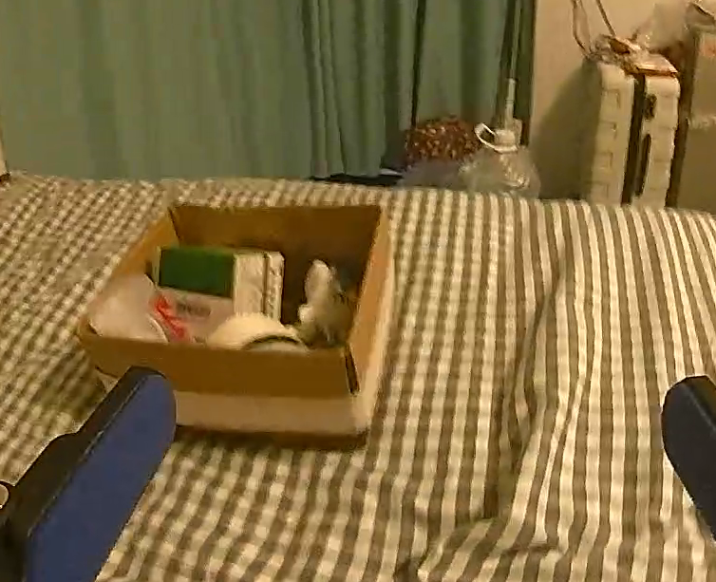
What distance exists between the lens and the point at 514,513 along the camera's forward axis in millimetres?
330

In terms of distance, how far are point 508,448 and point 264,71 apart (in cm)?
182.4

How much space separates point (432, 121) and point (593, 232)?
1.863m

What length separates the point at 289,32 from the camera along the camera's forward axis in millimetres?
2095

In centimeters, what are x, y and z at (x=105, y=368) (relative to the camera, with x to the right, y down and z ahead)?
(-19.7, 6.5, 42.7)

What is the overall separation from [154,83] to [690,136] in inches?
64.16

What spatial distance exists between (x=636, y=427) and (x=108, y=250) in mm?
604

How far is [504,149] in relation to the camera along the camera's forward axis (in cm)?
166.4

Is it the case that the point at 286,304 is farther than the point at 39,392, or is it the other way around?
the point at 286,304

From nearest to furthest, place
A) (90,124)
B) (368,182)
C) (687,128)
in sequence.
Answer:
1. (90,124)
2. (687,128)
3. (368,182)

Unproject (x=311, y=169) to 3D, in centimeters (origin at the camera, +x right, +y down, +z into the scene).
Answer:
(-20.5, -52.6, 251.9)

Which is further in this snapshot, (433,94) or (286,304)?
(433,94)

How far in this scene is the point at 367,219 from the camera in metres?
0.515

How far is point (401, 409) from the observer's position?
459 millimetres

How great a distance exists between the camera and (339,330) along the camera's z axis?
0.513 metres

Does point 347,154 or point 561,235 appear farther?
point 347,154

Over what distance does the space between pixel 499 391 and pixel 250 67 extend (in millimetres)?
1674

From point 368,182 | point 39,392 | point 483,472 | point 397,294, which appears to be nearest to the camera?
point 483,472

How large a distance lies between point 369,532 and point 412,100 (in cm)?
218.5

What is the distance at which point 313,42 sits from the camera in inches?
87.28

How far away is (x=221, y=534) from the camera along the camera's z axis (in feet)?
1.244

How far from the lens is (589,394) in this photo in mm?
422

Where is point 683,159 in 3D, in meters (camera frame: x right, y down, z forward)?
(1.070, -0.409, 1.685)
